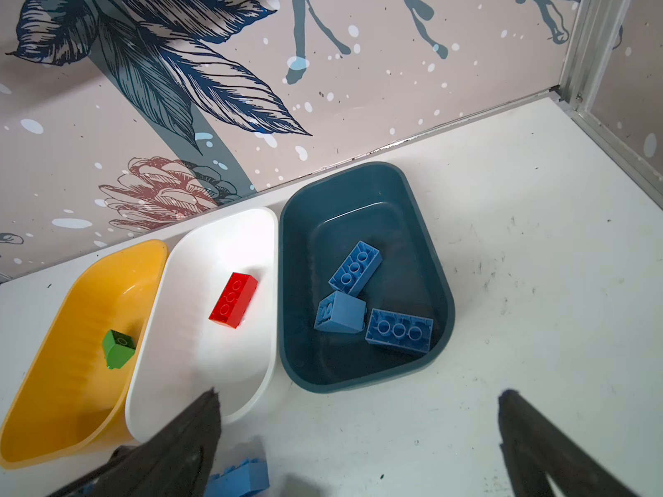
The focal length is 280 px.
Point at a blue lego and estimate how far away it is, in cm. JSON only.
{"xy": [356, 270], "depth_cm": 33.7}
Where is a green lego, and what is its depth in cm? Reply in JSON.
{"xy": [119, 344], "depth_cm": 36.4}
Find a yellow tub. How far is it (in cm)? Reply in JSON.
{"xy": [64, 418], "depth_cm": 34.4}
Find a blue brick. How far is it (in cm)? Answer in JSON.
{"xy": [340, 313], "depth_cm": 29.4}
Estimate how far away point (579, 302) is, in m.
0.269
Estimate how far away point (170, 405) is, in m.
0.304
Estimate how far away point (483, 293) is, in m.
0.299
